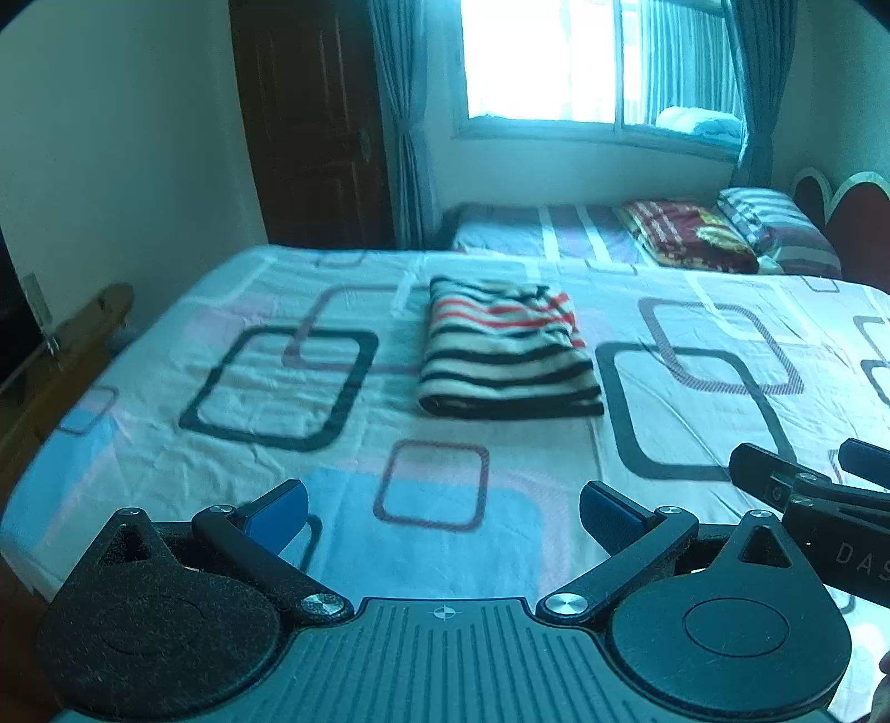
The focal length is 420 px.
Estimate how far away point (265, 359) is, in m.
0.586
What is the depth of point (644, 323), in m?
0.620
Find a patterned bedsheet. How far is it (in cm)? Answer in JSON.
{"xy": [217, 407], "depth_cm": 50.7}
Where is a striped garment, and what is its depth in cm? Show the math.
Location: (505, 347)
Edges: (426, 345), (590, 358)
Apparent size = sqrt((590 - 426)^2 + (358 - 345)^2) = 165 px
True size ≈ 19.8 cm
Depth = focal length * true size / apparent size = 420 * 19.8 / 165 = 50.4 cm
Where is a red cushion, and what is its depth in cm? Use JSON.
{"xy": [684, 234], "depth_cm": 138.8}
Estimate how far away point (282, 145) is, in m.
1.940
